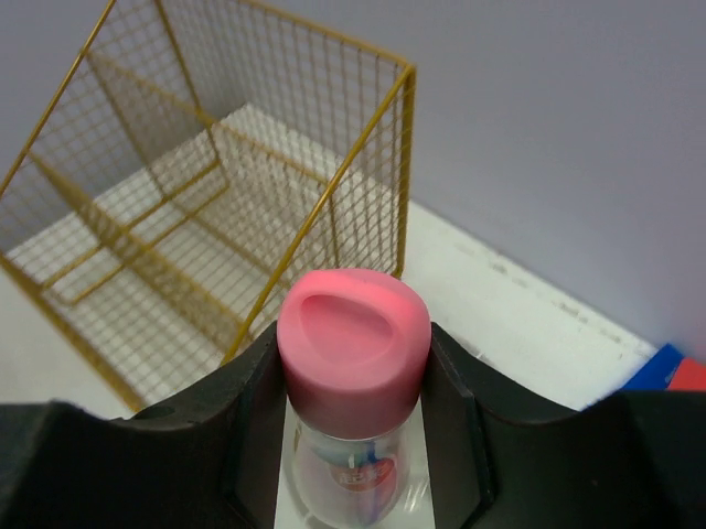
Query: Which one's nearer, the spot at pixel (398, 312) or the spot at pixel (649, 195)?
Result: the spot at pixel (398, 312)
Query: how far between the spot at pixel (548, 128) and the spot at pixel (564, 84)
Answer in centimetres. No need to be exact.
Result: 4cm
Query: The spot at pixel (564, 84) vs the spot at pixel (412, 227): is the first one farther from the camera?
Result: No.
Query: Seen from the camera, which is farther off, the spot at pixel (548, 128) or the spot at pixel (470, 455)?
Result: It's the spot at pixel (548, 128).
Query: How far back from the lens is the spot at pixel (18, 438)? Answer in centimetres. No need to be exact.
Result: Somewhere near 3cm.
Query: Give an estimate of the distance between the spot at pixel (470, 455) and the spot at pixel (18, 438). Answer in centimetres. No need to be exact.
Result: It's about 7cm.
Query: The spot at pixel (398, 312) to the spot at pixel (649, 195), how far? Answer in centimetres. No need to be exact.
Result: Just about 27cm.
